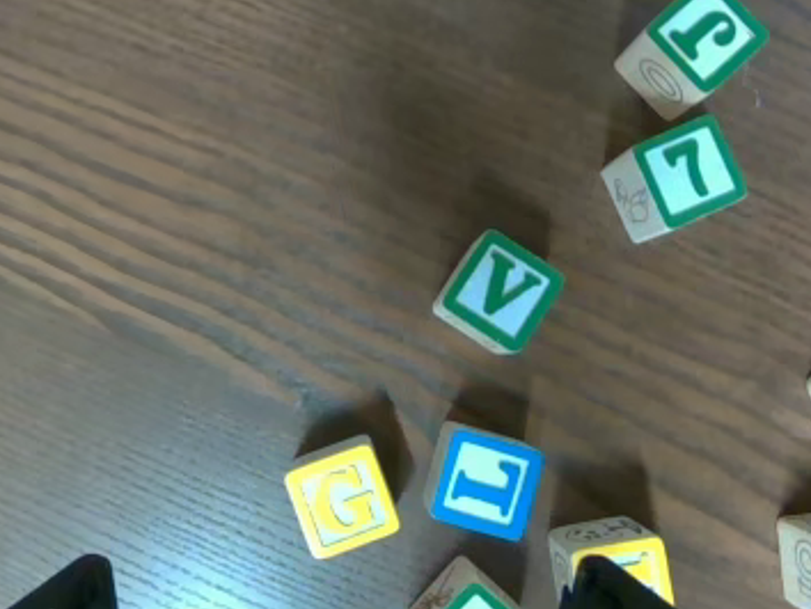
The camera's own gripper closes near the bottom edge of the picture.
Operator: Do you know how far the fingertips are from the yellow block @ column 337, row 484?
Robot: 5.7 inches.
Operator: Is the blue block @ column 491, row 465 at a distance of less than 10 inches from the tips of the gripper fingers? Write 1 for yes and 0 for no.
Robot: 1
